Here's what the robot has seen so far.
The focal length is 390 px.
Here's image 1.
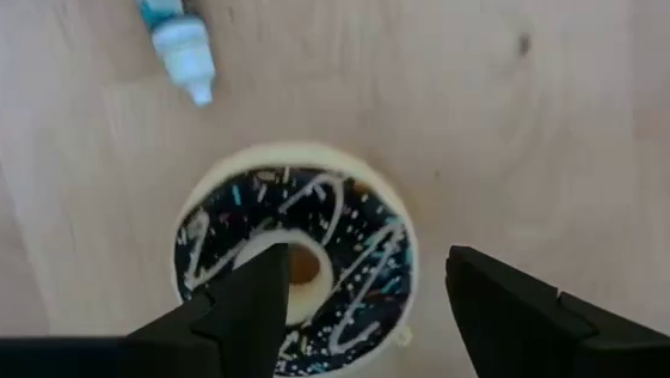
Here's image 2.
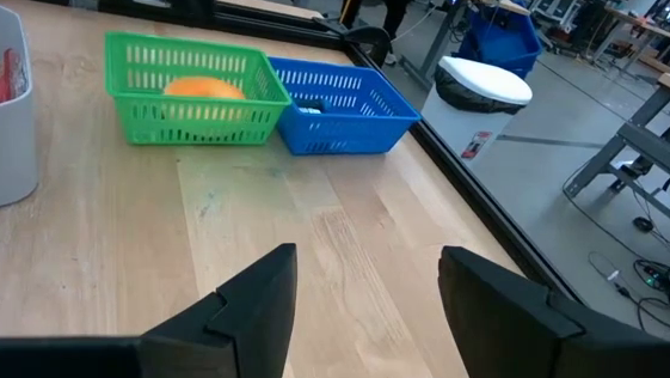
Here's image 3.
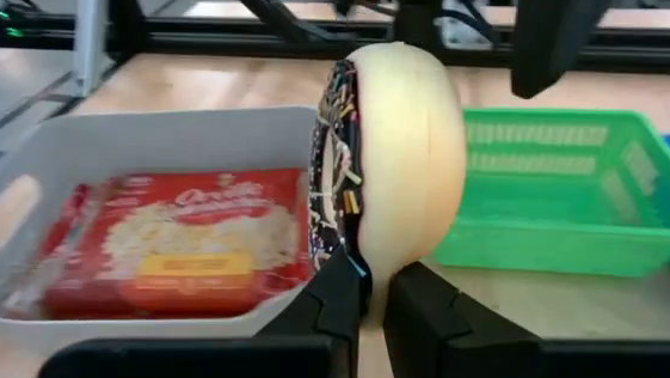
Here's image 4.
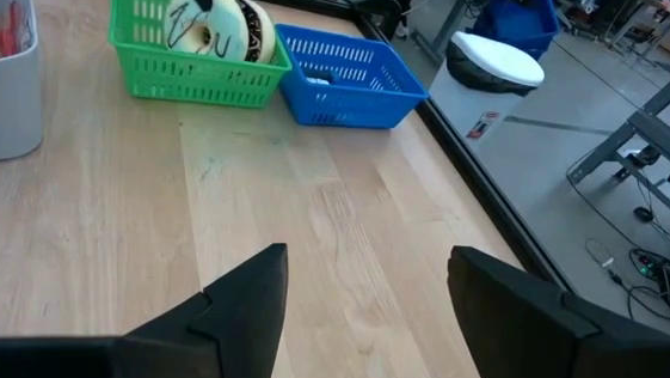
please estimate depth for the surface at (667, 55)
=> Looks like 446.4 centimeters.
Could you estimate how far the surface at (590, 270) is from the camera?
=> Approximately 187.6 centimeters.
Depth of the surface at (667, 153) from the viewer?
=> Depth: 204.4 centimeters.
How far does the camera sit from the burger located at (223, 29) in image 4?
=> Close to 34.2 centimeters.
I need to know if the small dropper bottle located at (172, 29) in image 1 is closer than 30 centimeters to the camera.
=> Yes.
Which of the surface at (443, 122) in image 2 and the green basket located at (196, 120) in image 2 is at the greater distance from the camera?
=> The surface at (443, 122) in image 2 is farther.
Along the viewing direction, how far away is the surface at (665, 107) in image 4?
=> Roughly 211.2 centimeters.
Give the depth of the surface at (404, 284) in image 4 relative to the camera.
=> Approximately 30.8 centimeters.
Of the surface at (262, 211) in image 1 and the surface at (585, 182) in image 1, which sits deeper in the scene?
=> The surface at (585, 182) in image 1 is the more distant one.
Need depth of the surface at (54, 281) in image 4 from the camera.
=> Estimated at 21.6 centimeters.
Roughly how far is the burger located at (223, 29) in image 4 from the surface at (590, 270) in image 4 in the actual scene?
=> Estimated: 210.9 centimeters.
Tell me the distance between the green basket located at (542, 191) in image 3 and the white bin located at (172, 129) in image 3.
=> ~27.5 centimeters
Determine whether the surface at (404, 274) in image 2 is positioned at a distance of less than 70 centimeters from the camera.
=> Yes.
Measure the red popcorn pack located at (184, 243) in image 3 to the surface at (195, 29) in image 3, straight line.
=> Looks like 41.3 centimeters.
